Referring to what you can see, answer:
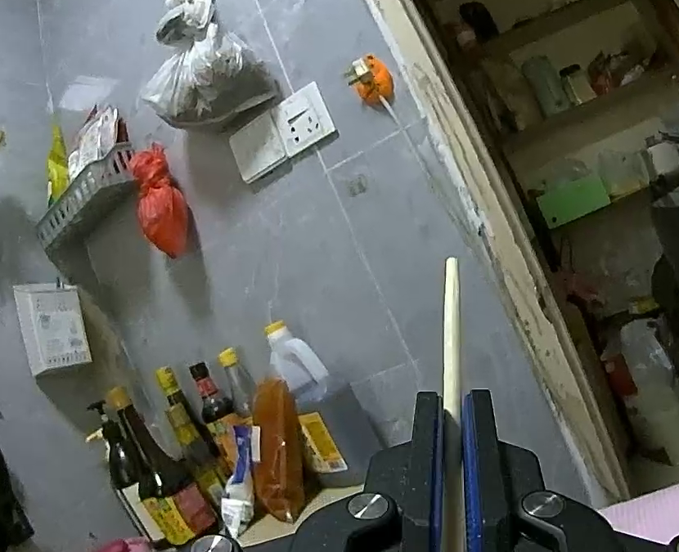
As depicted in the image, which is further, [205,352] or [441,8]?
[441,8]

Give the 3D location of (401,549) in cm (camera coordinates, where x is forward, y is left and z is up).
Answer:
(7.5, -0.8, -4.6)

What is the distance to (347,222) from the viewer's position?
2.330 ft

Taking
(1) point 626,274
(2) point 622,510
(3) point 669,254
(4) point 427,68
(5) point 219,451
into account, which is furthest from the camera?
(1) point 626,274

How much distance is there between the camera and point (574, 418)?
2.033 ft

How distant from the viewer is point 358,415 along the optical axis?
0.690 metres

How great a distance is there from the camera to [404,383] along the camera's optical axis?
71.1 centimetres

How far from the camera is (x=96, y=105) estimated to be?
914 millimetres

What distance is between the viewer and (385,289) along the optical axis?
70.1 cm

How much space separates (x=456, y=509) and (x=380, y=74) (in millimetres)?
630

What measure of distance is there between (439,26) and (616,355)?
1412 mm

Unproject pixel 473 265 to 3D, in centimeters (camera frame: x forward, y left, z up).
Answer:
(64.6, -17.5, 1.4)

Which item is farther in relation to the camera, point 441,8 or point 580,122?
point 441,8

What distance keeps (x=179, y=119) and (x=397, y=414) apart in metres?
0.547

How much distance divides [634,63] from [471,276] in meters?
1.515

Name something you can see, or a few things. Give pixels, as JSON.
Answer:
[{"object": "pale wooden chopstick", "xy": [452, 332]}]

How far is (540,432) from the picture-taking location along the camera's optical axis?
2.091ft

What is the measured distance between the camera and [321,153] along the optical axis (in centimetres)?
71.1
